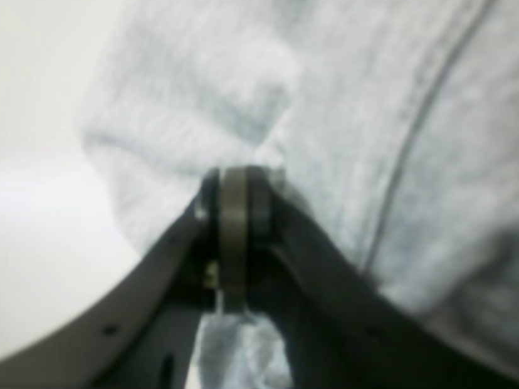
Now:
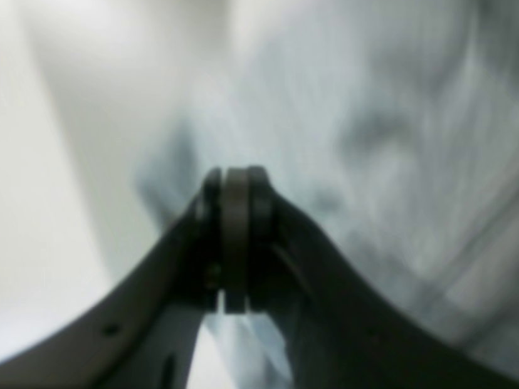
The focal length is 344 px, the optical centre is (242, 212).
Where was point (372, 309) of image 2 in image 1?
on the gripper
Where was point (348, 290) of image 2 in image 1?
on the gripper
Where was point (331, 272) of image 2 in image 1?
on the gripper
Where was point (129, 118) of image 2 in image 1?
out of view
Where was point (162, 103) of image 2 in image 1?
out of view
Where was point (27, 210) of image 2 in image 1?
out of view
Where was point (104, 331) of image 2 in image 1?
on the gripper
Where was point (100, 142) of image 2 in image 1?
out of view
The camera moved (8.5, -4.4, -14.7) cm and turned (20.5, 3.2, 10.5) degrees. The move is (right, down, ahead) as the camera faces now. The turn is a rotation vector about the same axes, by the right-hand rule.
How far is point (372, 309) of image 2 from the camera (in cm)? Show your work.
In image 1: it moves with the camera, so can't triangulate
Depth ≈ 6.2 cm
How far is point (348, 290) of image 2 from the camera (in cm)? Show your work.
In image 1: it moves with the camera, so can't triangulate
Depth ≈ 6.7 cm
